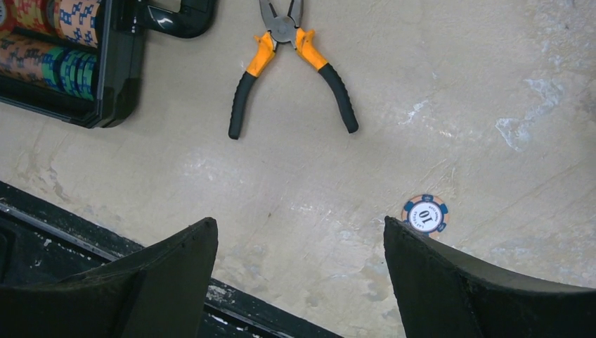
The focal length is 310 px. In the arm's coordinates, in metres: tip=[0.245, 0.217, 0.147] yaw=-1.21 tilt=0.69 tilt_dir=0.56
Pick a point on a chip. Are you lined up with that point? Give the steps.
Chip: pixel (425, 214)
Spot straight below the gripper: (325, 180)
Error right in the picture ≈ 0.090 m
Error up in the picture ≈ -0.029 m
Picture right, in the arm's axes = (cos(yaw), sin(yaw)) = (cos(-1.21), sin(-1.21)) = (0.353, -0.936)
Picture up, in the arm's axes = (-sin(yaw), cos(yaw)) = (0.936, 0.353)
Move = error right * picture right + error up * picture up = 0.090 * (0.353, -0.936) + (-0.029) * (0.936, 0.353) = (0.005, -0.094) m
New position = tip + move = (0.245, 0.217) + (0.005, -0.094) = (0.250, 0.123) m
Distance to move = sqrt(0.005^2 + (-0.094)^2) = 0.094 m
Lined up (within 0.02 m)? 0.094 >= 0.02, so no
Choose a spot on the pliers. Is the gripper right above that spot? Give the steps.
Pliers: pixel (284, 31)
Spot straight below the gripper: (325, 180)
Error right in the picture ≈ -0.033 m
Error up in the picture ≈ 0.127 m
Picture right, in the arm's axes = (cos(yaw), sin(yaw)) = (cos(-1.21), sin(-1.21)) = (0.353, -0.936)
Picture up, in the arm's axes = (-sin(yaw), cos(yaw)) = (0.936, 0.353)
Move = error right * picture right + error up * picture up = -0.033 * (0.353, -0.936) + 0.127 * (0.936, 0.353) = (0.107, 0.076) m
New position = tip + move = (0.245, 0.217) + (0.107, 0.076) = (0.352, 0.293) m
Distance to move = sqrt(0.107^2 + 0.076^2) = 0.131 m
Lined up (within 0.02 m)? 0.131 >= 0.02, so no
